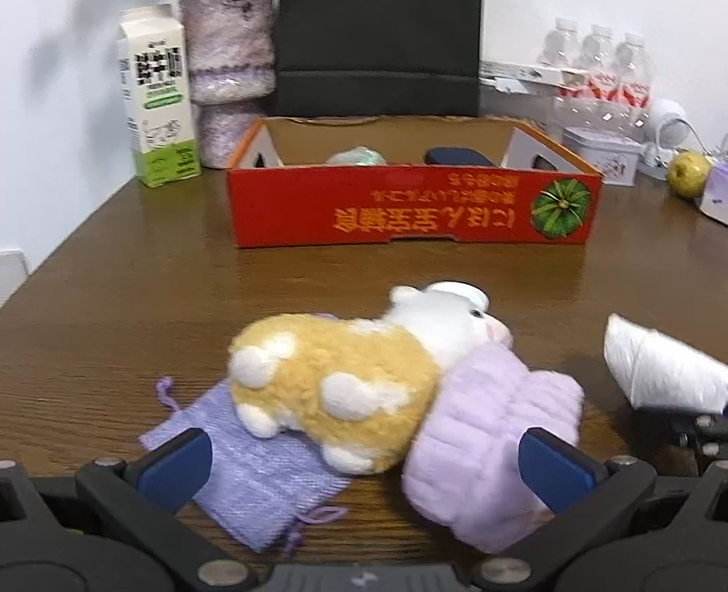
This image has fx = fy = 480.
[INFO] deeper object, the folded lilac towel at (490, 452) vs the red cardboard box at (413, 209): red cardboard box
[INFO] deeper object, the yellow-and-white plush sheep at (361, 368) vs the surface at (84, 46): surface at (84, 46)
[INFO] deeper object, the wooden table at (109, 322) vs the purple woven pouch at (252, 464): wooden table
[INFO] deeper object, the surface at (398, 320) vs the surface at (191, 114): surface at (191, 114)
[INFO] deeper object, the surface at (536, 549) vs the surface at (110, 21): surface at (110, 21)
[INFO] the surface at (605, 132) z distance from camera (inches): 24.4
[INFO] the surface at (708, 137) range from camera (inches): 27.2
[INFO] est. distance the folded lilac towel at (490, 452) to the surface at (398, 320) (inches): 3.4
